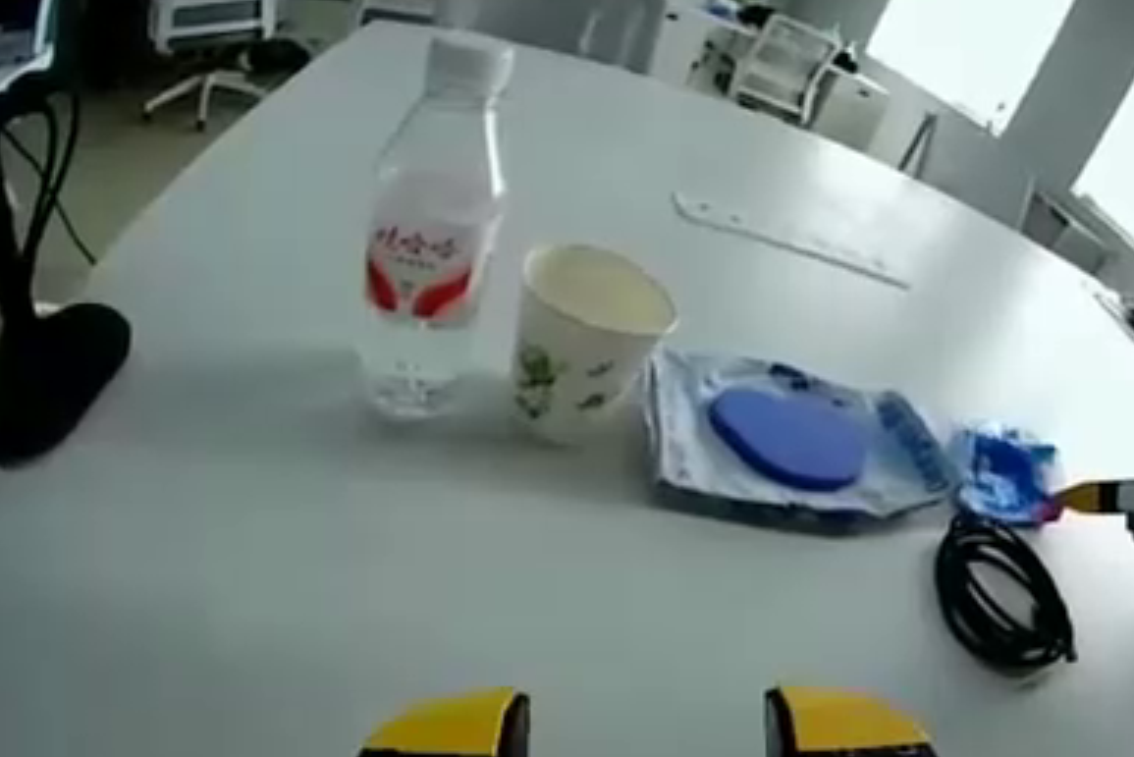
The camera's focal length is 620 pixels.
1. Is the paper cup small enough across to fit a 50 millimetres opening?
No.
2. Of the white counter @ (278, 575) and the paper cup, which has the smaller depth?
The white counter.
3. How far does the camera sit from the blue disc? (in mm) A rough figure will do.
Approximately 353 millimetres.
4. what's the real distance the paper cup @ (584, 340) to the blue disc @ (784, 437)
(in mm) A rough figure will do.
Approximately 149 millimetres.
